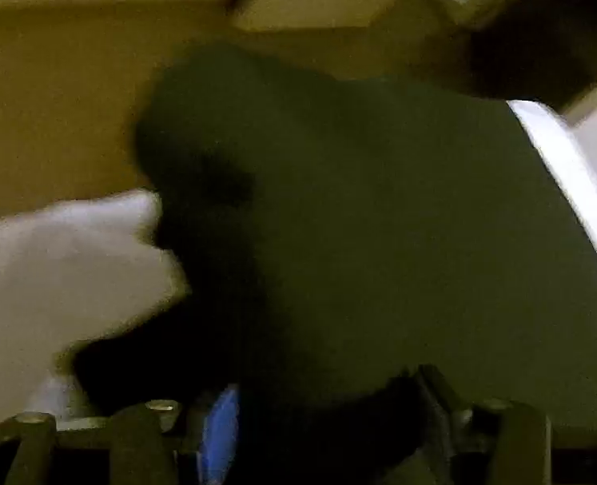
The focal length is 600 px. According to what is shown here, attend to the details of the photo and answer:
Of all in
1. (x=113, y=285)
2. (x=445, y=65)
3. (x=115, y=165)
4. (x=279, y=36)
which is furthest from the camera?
(x=445, y=65)

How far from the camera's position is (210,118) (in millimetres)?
162

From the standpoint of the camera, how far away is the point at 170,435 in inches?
3.86

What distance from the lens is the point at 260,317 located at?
0.144 metres

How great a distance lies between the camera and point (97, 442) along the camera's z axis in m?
0.089

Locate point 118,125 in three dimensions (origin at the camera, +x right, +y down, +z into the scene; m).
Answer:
(-0.394, -0.256, 1.249)

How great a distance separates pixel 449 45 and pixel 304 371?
9.836 feet

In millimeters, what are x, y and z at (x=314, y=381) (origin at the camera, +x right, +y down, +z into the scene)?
(4, 33, 140)

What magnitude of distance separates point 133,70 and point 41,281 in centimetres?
118.1

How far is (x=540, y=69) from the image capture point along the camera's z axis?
3.043 meters

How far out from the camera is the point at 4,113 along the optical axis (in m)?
1.073

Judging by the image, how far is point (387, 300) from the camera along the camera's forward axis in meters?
0.162

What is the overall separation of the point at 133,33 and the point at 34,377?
1.331 m

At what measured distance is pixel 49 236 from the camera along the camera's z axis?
31.6cm

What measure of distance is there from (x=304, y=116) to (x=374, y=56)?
219.9 cm

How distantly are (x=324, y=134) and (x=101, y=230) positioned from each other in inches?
8.15

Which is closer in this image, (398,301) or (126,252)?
(398,301)

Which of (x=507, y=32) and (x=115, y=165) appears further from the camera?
(x=507, y=32)

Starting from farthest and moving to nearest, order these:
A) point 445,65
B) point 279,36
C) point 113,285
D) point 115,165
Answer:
point 445,65, point 279,36, point 115,165, point 113,285

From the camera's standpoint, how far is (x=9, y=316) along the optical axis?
271 millimetres

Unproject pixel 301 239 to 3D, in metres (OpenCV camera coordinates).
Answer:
(0.001, -0.001, 0.155)

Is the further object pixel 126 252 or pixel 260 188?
pixel 126 252

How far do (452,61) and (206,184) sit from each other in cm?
285.2
